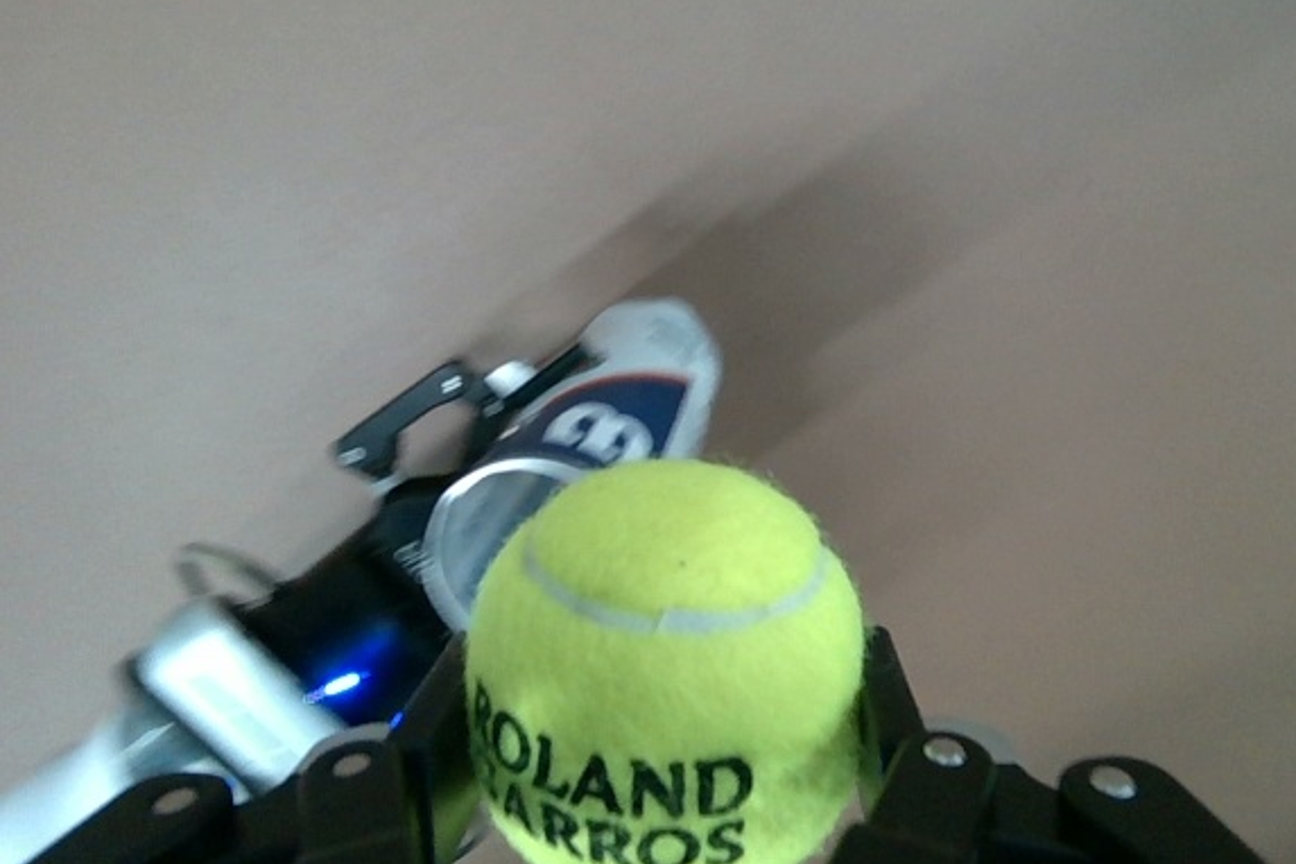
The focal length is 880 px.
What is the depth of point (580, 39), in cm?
40.9
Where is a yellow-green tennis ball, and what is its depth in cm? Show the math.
Location: (666, 641)
Edges: (469, 671), (860, 671)
Span in the image = 860 - 469 = 391 px
Real span ≈ 5.9 cm
Depth = focal length * real span / span in the image = 880 * 5.9 / 391 = 13.3 cm
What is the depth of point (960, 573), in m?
0.514
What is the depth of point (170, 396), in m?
0.495
